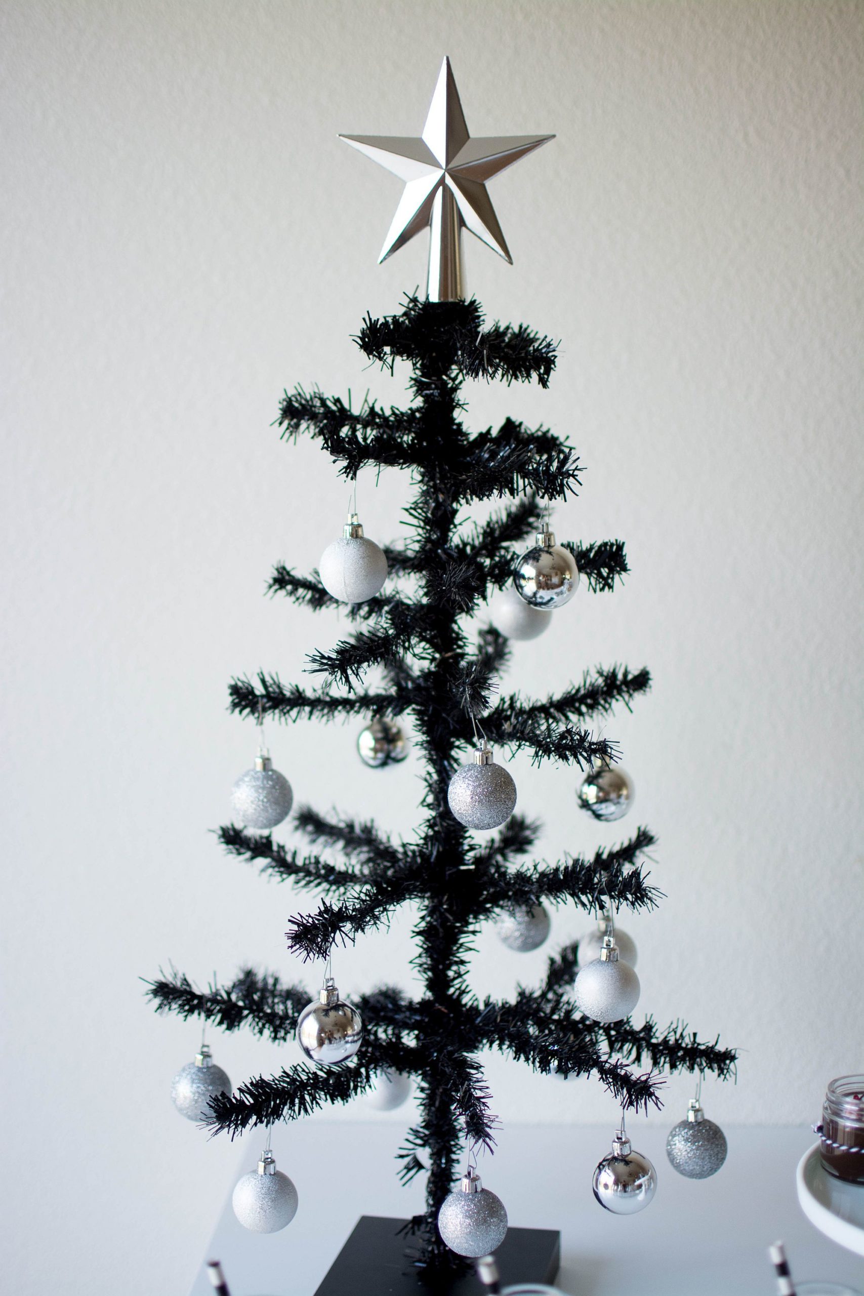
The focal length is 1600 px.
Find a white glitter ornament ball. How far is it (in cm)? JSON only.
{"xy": [353, 565], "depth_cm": 94.1}
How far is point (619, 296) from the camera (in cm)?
127.6
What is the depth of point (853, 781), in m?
1.295
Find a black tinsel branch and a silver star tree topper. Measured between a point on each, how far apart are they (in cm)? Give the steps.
Black tinsel branch: at (306, 702), depth: about 101.1 cm
Silver star tree topper: at (446, 186), depth: about 96.4 cm
Difference across the image: about 32.5 cm
Depth difference = 101.1 - 96.4 = 4.7 cm
Distance = sqrt(difference across the image^2 + depth difference^2) = sqrt(32.5^2 + 4.7^2) = 32.8 cm
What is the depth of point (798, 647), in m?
1.294
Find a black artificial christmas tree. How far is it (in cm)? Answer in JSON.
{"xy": [439, 712], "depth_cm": 99.7}
